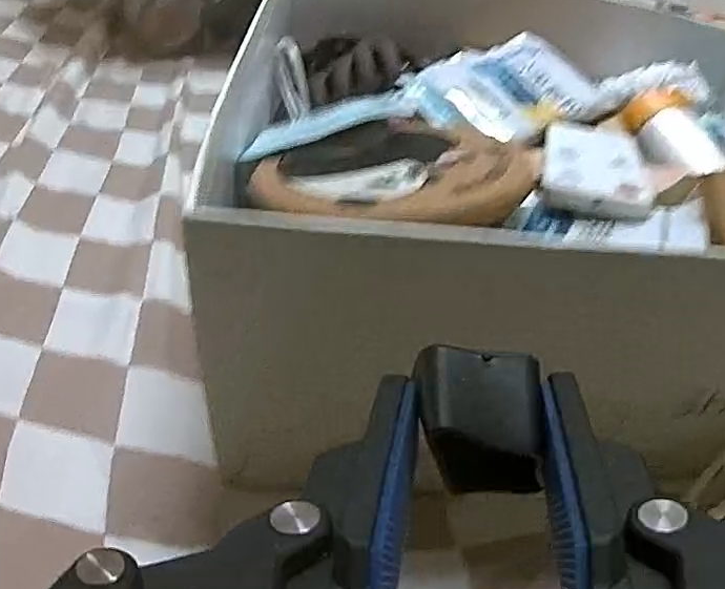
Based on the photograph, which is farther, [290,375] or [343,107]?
[343,107]

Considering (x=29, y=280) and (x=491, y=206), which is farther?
(x=29, y=280)

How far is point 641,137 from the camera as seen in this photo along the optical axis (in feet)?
0.95

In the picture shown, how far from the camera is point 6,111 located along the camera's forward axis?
37.9cm

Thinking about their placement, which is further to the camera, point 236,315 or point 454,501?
point 454,501

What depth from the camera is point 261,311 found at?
160 millimetres

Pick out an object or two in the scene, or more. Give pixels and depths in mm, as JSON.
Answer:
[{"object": "small black block", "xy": [481, 404], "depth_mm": 108}]

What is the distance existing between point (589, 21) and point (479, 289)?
0.926 ft

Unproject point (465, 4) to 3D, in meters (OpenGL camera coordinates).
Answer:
(0.058, 0.171, -0.350)

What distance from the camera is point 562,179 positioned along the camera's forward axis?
20.9 centimetres

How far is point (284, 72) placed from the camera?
32.4cm

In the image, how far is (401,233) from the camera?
14.4 centimetres

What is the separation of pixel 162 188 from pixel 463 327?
22.6 centimetres

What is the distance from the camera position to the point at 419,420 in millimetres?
114

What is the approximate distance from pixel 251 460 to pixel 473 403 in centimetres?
11.8

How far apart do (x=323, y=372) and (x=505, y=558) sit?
0.09 meters

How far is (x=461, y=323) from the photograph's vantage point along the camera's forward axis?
16.3 cm

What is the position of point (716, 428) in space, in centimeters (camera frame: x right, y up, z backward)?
(12.5, -5.2, -20.5)
